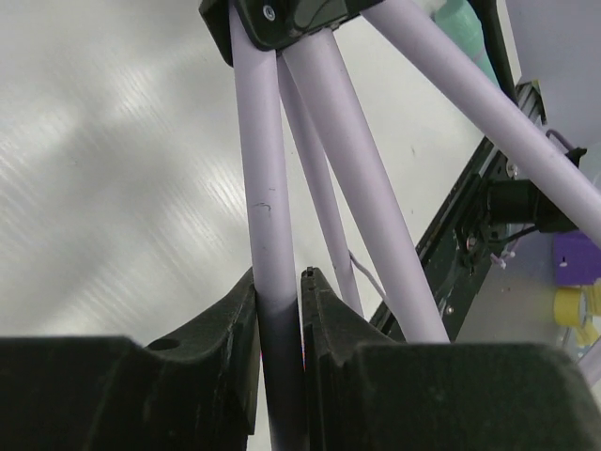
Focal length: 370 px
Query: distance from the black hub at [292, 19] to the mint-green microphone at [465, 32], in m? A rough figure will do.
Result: roughly 0.40 m
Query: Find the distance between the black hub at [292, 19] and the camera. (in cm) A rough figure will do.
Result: Roughly 11 cm.
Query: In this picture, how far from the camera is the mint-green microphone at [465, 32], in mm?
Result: 419 mm or so.
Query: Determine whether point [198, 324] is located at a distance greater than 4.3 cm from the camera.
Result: Yep.
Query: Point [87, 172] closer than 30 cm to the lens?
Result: Yep.
